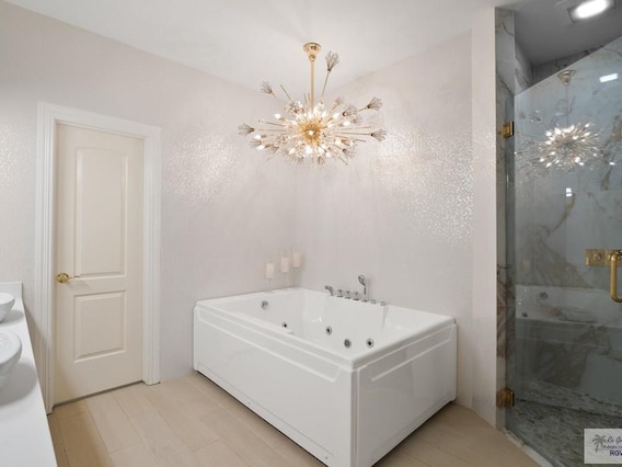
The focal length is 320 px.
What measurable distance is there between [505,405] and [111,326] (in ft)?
9.69

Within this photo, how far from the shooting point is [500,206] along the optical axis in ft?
7.14

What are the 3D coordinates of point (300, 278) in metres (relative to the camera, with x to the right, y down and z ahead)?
(-0.12, 0.52, 3.69)

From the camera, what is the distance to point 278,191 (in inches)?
140

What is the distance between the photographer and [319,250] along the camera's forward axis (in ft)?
11.3

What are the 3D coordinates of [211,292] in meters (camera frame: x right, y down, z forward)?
(-0.93, 0.55, 3.03)

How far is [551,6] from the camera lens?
2.11 metres

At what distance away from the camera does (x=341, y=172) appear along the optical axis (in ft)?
10.6

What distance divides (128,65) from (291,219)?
2032 millimetres

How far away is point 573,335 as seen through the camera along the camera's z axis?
211 centimetres

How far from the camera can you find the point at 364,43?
8.30 ft

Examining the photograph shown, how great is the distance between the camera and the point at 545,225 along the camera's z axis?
2131mm

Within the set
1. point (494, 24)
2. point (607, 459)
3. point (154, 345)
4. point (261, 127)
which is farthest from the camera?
point (261, 127)

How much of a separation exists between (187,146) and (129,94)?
0.56m

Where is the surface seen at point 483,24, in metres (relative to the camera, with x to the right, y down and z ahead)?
(1.21, -1.46, 2.23)

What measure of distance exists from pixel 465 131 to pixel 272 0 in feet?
5.22

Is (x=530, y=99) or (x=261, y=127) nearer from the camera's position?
(x=530, y=99)

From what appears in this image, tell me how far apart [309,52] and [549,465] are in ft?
10.3

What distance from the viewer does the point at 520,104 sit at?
2.20 metres

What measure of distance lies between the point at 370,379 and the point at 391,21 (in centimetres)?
235

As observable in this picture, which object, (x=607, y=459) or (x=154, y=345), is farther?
(x=154, y=345)

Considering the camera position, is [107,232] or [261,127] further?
[261,127]

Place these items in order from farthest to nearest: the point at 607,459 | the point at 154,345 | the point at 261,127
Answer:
the point at 261,127 > the point at 154,345 > the point at 607,459
